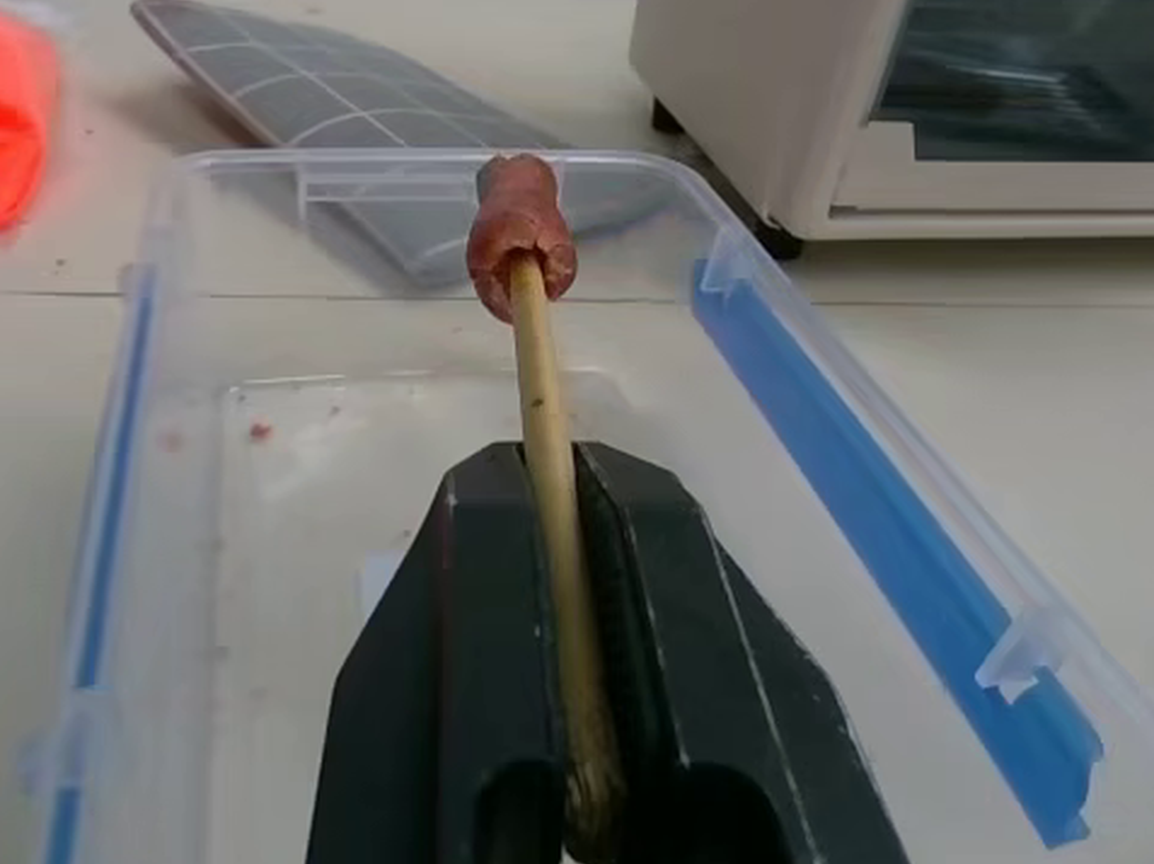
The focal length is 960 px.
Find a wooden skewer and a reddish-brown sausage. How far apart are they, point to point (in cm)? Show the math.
Wooden skewer: at (545, 439), depth ≈ 9.3 cm
Reddish-brown sausage: at (516, 245), depth ≈ 13.1 cm
Difference in the image plane ≈ 2.6 cm
Depth difference = 13.1 − 9.3 = 3.8 cm
Straight-line distance = √(difference in the image plane² + depth difference²) = √(2.6² + 3.8²) = 4.6 cm
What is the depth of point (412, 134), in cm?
35.5
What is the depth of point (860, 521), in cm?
20.8
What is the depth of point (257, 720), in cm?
18.7
